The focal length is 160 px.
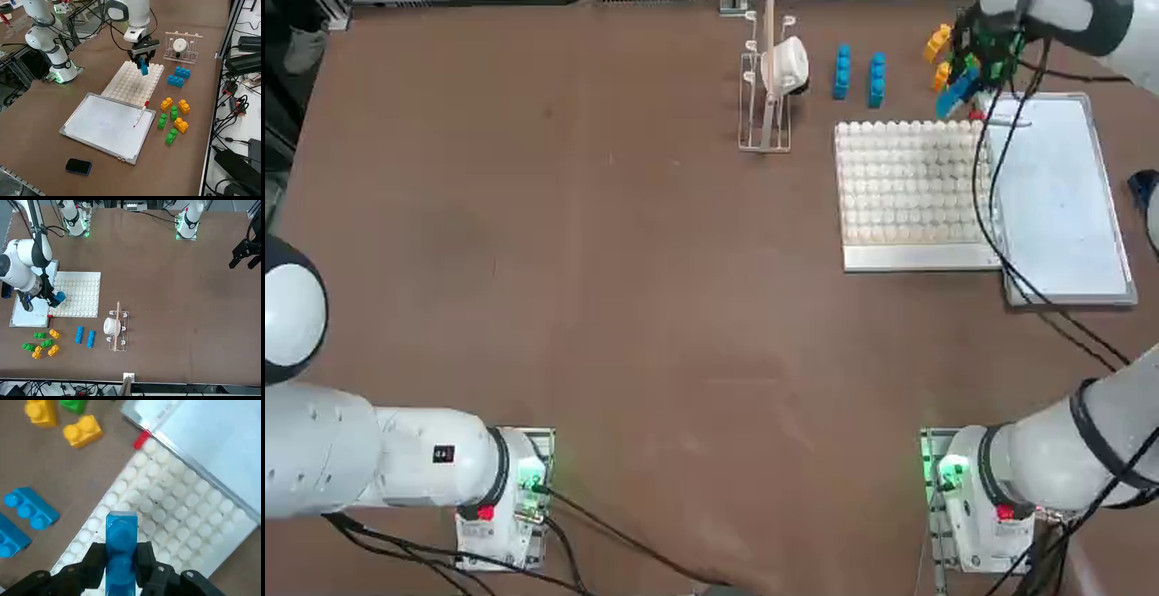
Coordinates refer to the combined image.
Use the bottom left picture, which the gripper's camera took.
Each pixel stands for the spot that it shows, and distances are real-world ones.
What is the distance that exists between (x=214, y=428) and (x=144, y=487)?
0.173 meters

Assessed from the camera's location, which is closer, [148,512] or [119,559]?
[119,559]

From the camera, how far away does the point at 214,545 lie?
32.2 cm

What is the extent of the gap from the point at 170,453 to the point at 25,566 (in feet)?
1.376

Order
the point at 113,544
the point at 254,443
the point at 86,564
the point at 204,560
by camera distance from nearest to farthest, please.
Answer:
1. the point at 86,564
2. the point at 113,544
3. the point at 254,443
4. the point at 204,560

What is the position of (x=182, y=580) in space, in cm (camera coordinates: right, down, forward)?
(3.0, 4.8, 9.3)

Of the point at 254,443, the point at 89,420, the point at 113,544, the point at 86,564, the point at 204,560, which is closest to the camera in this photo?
the point at 86,564

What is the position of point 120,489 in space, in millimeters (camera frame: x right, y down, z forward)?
(-22, -20, 304)

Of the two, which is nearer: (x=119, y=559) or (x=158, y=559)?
(x=119, y=559)

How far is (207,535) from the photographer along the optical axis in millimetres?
317

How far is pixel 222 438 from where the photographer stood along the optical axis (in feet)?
0.975

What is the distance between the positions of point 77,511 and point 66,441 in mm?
150

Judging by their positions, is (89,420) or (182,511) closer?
(89,420)

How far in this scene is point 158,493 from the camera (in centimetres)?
30.5

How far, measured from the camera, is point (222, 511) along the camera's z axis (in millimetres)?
311

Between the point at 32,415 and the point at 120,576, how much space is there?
30.0 cm

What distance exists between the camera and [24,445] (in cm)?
33.0

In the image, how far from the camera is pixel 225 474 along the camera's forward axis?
1.007ft

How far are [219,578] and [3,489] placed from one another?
0.530 metres

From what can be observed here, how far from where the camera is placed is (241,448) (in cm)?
30.0

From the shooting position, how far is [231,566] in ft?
1.176

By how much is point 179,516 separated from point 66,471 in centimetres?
25.5

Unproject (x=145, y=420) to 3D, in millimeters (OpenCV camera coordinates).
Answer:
(24, -146, 291)
